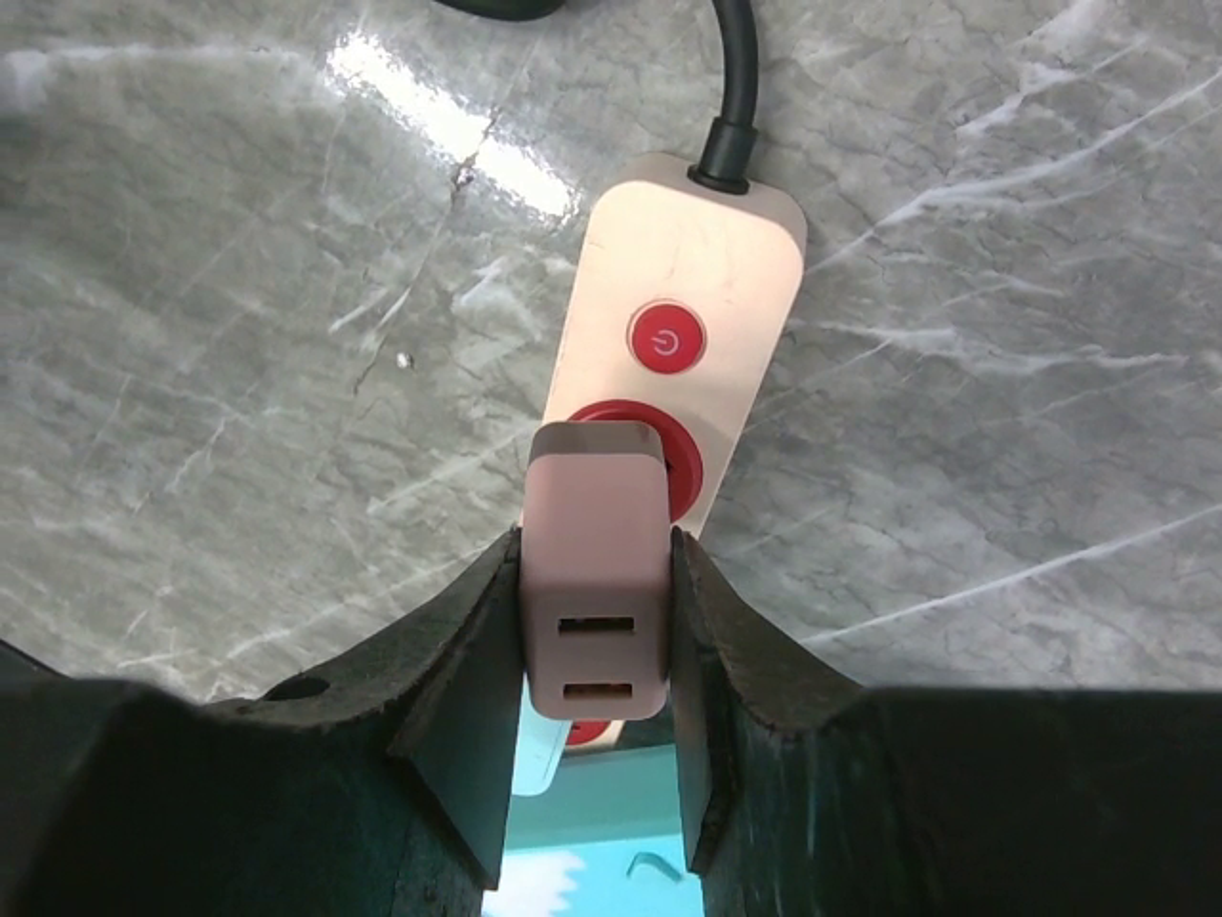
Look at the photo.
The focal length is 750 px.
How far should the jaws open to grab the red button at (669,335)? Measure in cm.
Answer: The red button at (669,335) is roughly 1.6 cm across.
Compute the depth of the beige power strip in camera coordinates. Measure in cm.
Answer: The distance between the lens and the beige power strip is 15.5 cm.
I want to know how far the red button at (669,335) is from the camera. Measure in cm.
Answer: The red button at (669,335) is at a depth of 16.1 cm.
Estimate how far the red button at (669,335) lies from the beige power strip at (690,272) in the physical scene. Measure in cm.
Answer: The 3D distance between the beige power strip at (690,272) and the red button at (669,335) comes to 1.4 cm.
